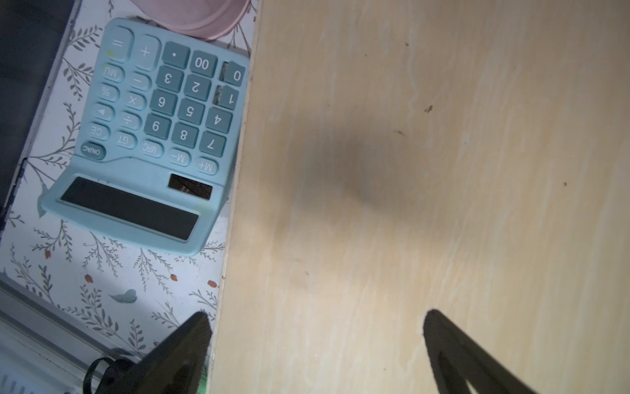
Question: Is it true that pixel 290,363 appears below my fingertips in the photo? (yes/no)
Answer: yes

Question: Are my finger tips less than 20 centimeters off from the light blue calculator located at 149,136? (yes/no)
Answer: yes

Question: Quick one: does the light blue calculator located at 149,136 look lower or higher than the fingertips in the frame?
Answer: higher

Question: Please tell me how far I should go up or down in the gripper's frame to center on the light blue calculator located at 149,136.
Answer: up by 5.1 centimeters

